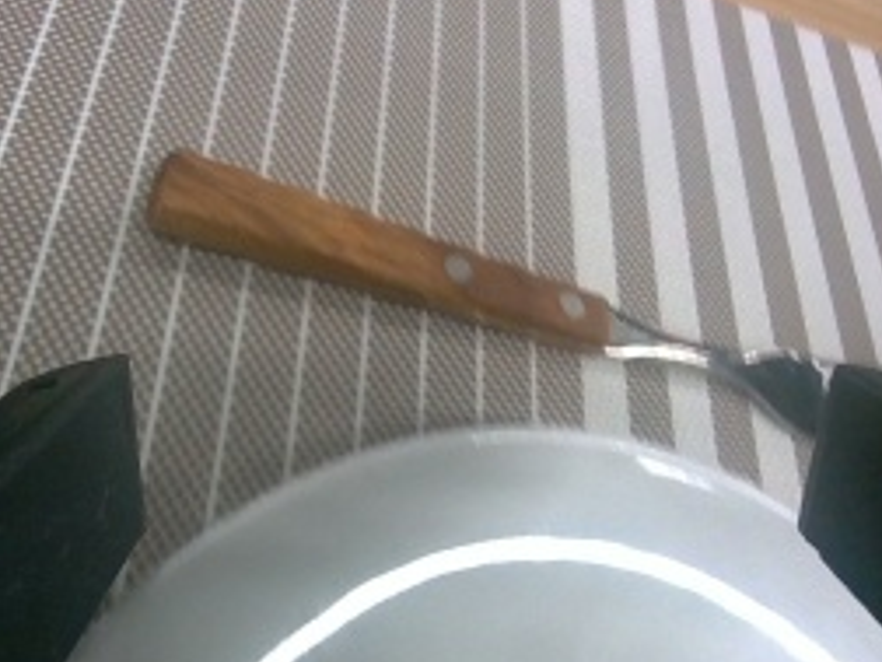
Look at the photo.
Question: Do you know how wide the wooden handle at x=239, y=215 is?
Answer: 1.4 centimetres.

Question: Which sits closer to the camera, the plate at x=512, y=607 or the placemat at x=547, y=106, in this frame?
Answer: The plate.

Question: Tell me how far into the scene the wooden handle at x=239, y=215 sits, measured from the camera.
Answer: 14.8 centimetres.

